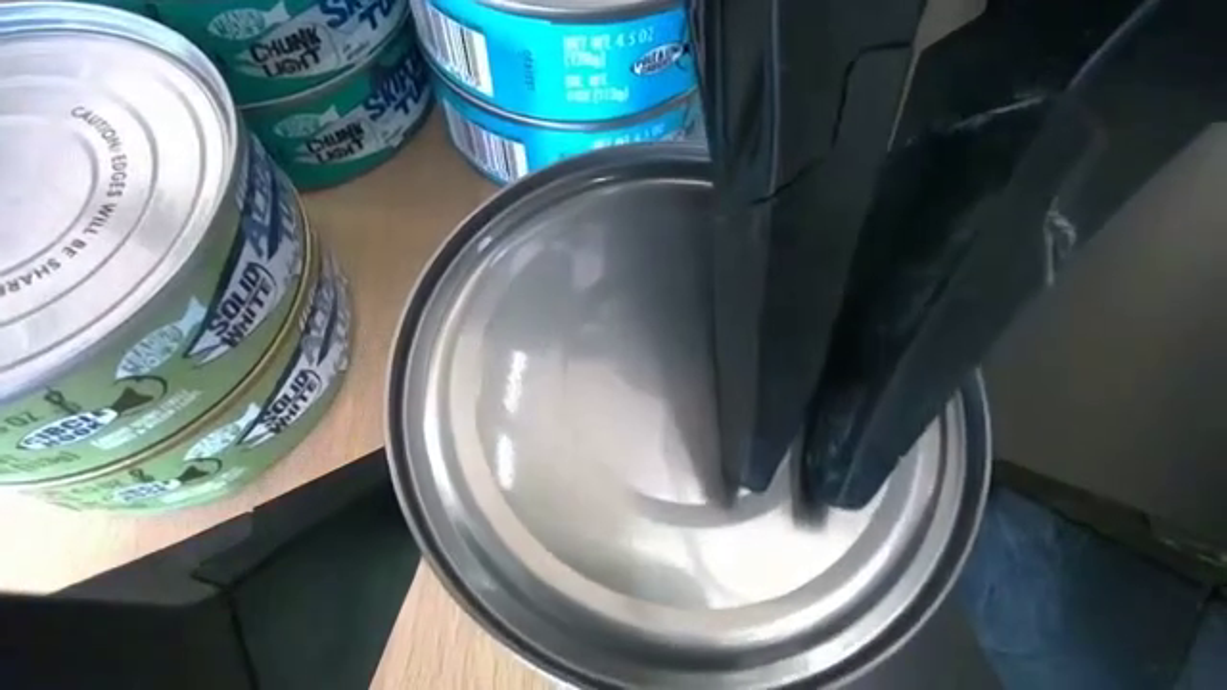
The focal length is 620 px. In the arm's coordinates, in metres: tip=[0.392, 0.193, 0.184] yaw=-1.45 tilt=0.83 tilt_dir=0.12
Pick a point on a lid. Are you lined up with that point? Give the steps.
Lid: at (652, 518)
Going straight down, the gripper lands at: (676, 460)
Offset right in the picture: about -0.004 m
Offset up in the picture: about -0.011 m
Picture right, in the arm's axes = (cos(yaw), sin(yaw)) = (cos(-1.45), sin(-1.45)) = (0.121, -0.993)
Picture up, in the arm's axes = (-sin(yaw), cos(yaw)) = (0.993, 0.121)
Move = offset right * picture right + offset up * picture up = -0.004 * (0.121, -0.993) + (-0.011) * (0.993, 0.121) = (-0.011, 0.003) m
Goal = tip + move = (0.392, 0.193) + (-0.011, 0.003) = (0.381, 0.196) m
Length of the move = sqrt((-0.011)^2 + 0.003^2) = 0.011 m
Lined up (within 0.02 m)? 0.011 < 0.02, so yes
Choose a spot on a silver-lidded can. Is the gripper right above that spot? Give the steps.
Silver-lidded can: at (556, 441)
Going straight down, the gripper lands at: (676, 460)
Offset right in the picture: about -0.021 m
Offset up in the picture: about 0.003 m
Picture right, in the arm's axes = (cos(yaw), sin(yaw)) = (cos(-1.45), sin(-1.45)) = (0.121, -0.993)
Picture up, in the arm's axes = (-sin(yaw), cos(yaw)) = (0.993, 0.121)
Move = offset right * picture right + offset up * picture up = -0.021 * (0.121, -0.993) + 0.003 * (0.993, 0.121) = (0.000, 0.021) m
Goal = tip + move = (0.392, 0.193) + (0.000, 0.021) = (0.392, 0.214) m
Length of the move = sqrt(0.000^2 + 0.021^2) = 0.021 m
Lined up (within 0.02 m)? 0.021 >= 0.02, so no
